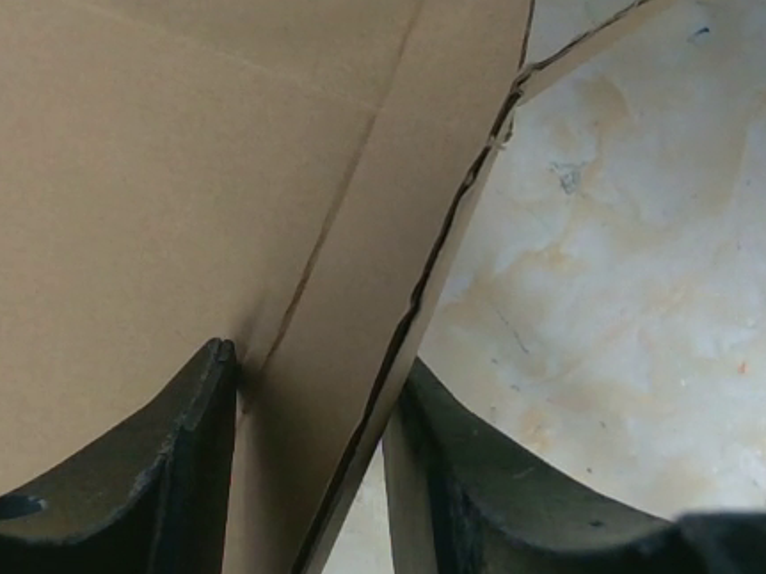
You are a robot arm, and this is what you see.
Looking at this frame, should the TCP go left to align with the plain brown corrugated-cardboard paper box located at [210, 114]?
yes
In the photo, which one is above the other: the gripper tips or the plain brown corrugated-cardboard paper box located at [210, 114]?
the plain brown corrugated-cardboard paper box located at [210, 114]
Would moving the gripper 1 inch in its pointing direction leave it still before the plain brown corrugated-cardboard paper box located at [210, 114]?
yes
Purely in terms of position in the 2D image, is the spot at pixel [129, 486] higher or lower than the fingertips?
lower
